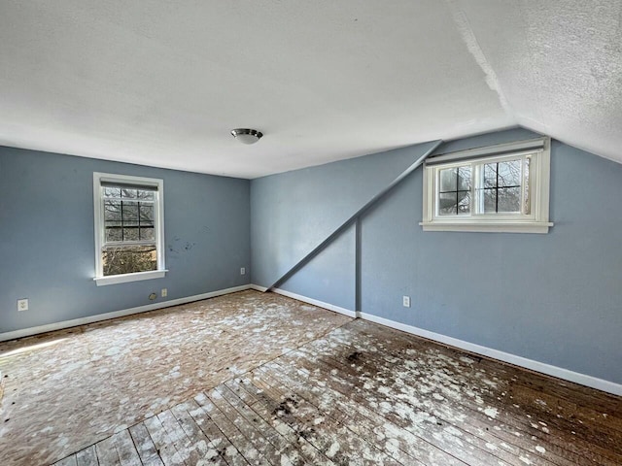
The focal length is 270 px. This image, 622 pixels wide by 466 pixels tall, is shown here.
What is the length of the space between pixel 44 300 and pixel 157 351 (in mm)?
1655

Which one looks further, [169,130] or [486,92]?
[169,130]

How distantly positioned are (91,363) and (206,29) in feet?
9.48

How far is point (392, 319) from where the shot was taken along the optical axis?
10.7 ft

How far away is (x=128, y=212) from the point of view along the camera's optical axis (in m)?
3.71

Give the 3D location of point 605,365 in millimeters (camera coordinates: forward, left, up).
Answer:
(2023, -2234, -1005)

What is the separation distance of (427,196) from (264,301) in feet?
9.34

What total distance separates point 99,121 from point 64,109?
254 millimetres

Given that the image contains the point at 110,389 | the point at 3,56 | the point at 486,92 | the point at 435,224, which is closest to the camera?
the point at 3,56

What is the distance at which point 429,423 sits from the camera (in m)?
1.71

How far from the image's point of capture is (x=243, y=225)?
16.3 feet

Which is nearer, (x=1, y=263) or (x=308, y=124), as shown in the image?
(x=308, y=124)

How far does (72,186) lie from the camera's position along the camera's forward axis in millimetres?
3227

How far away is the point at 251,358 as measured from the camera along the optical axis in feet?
8.27

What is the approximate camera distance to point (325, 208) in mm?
3758

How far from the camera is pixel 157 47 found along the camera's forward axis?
1217 mm

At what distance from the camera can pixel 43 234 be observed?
120 inches

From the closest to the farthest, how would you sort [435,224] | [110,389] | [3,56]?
[3,56], [110,389], [435,224]

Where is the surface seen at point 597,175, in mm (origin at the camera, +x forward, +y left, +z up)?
(2029, -2174, 439)

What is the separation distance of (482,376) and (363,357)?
0.97m

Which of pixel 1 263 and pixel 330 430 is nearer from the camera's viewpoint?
pixel 330 430

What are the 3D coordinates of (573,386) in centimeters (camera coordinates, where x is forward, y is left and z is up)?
(207, -204, -120)

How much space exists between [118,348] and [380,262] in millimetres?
3011
